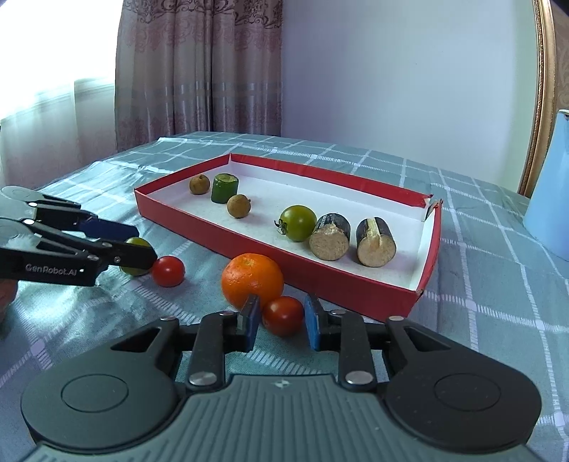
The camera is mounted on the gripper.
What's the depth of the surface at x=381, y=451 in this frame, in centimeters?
The depth is 3.4 cm.

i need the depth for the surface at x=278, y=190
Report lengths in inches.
Approximately 14.0 in.

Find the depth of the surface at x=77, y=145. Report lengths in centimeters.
I'd say 73.9 cm.

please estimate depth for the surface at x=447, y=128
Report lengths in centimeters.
The depth is 83.0 cm.

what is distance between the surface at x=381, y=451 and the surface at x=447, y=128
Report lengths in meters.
Best guess: 1.113 m.

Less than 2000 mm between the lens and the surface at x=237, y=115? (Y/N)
Y

